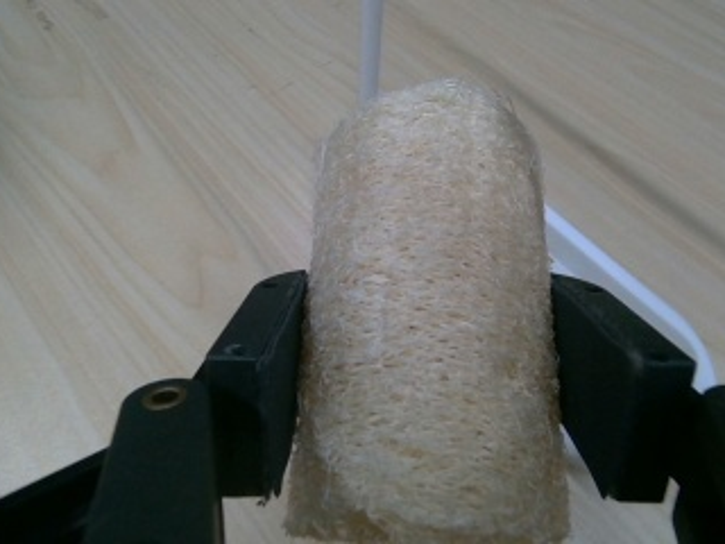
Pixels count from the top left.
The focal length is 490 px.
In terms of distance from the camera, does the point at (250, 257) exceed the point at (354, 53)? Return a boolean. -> False
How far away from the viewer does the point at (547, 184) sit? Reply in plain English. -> It's 21.9 centimeters away.
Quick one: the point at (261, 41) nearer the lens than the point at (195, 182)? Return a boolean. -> False
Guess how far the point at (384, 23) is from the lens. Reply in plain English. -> Roughly 27.4 centimeters from the viewpoint.
